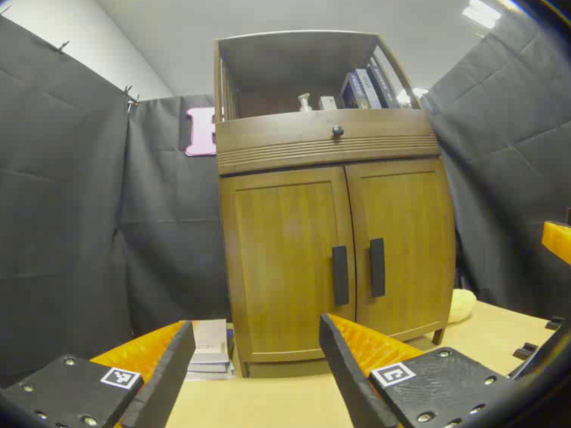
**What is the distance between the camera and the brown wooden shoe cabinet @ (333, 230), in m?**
0.511 meters

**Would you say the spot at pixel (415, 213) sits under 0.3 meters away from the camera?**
nope

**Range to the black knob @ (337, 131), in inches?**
20.1 inches

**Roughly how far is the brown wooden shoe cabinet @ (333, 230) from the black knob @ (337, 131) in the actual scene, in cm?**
25.2 centimeters

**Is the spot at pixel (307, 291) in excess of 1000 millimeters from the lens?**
nope

